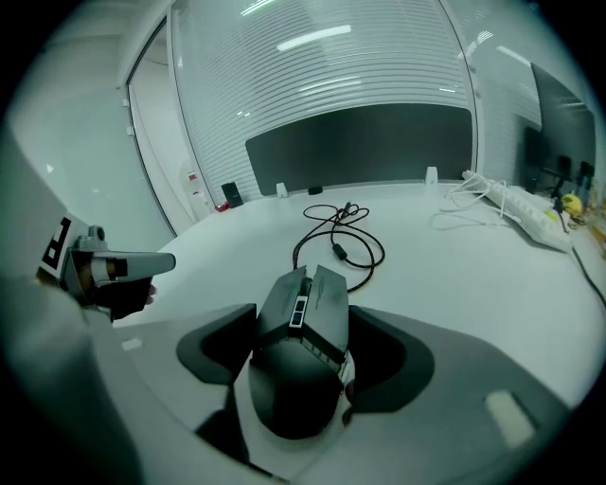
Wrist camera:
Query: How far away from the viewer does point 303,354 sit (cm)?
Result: 7.0 centimeters.
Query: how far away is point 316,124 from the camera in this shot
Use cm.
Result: 37.6 centimeters.
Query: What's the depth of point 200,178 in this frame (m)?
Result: 0.657 meters.
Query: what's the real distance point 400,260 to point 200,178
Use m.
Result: 0.924 meters.
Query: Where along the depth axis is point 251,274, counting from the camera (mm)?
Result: 202 millimeters.
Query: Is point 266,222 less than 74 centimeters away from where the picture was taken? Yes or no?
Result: Yes.
